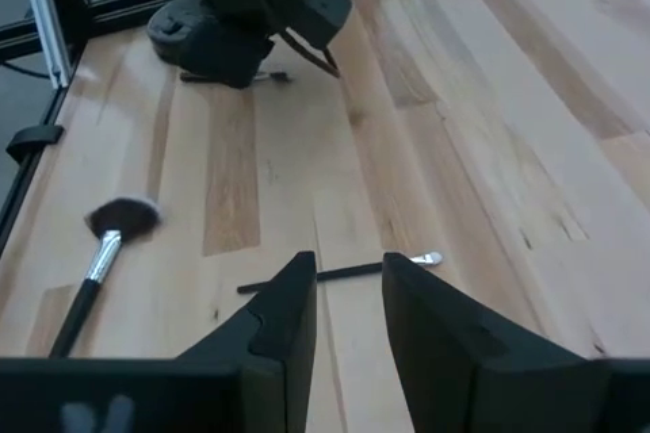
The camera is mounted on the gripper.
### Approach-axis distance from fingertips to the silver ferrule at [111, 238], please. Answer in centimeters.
22.3 centimeters.

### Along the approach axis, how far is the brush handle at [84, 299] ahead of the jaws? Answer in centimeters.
17.8 centimeters.

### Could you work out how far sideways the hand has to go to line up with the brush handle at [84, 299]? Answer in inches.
6.9 inches left.

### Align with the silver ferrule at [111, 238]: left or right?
Left.

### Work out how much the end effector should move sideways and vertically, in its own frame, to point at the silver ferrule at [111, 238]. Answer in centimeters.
16.9 centimeters left, 10.5 centimeters down.

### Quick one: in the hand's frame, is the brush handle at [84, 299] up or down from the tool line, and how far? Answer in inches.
5.2 inches down.

